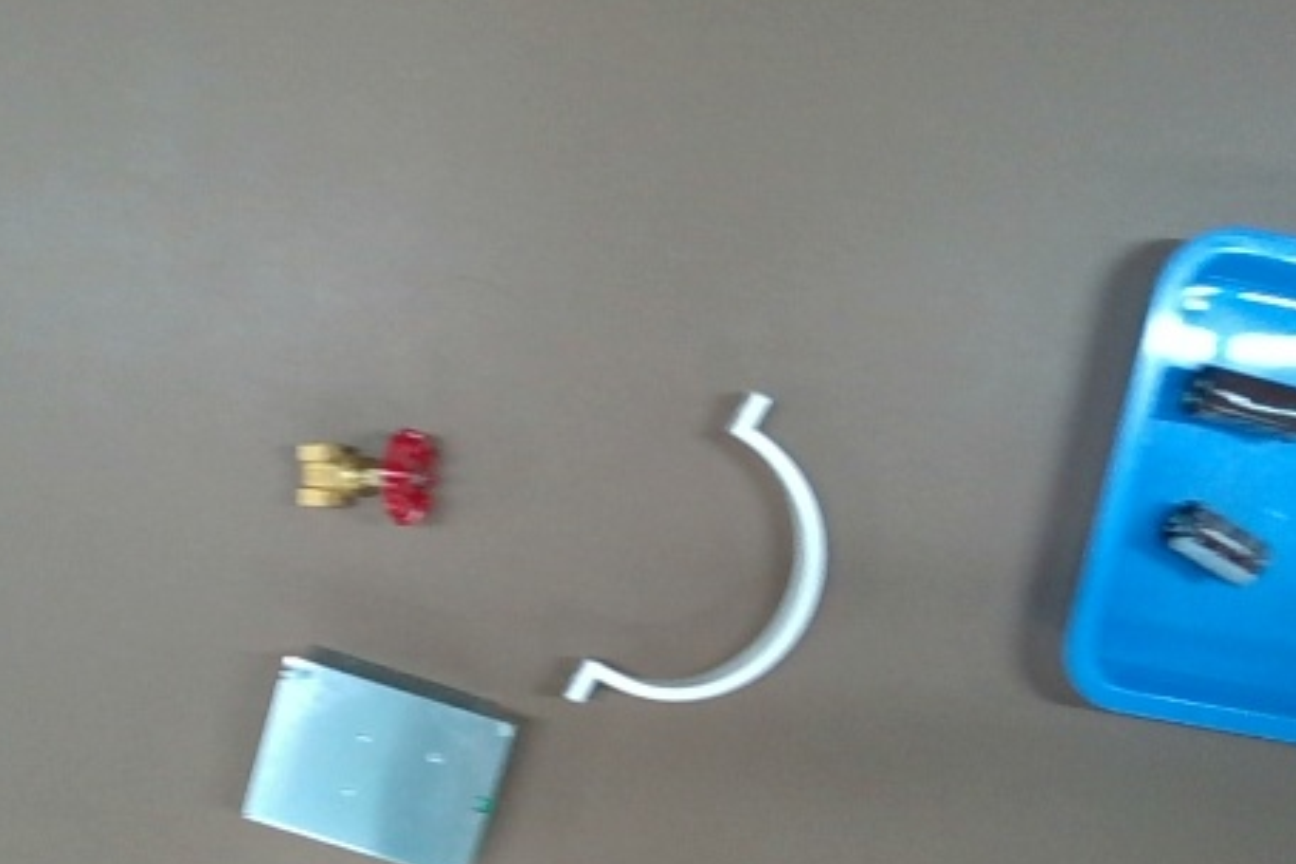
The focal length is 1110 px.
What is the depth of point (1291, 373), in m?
0.604
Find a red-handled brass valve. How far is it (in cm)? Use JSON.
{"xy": [336, 476], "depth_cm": 60.2}
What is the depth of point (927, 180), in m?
0.594
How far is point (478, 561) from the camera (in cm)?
63.3
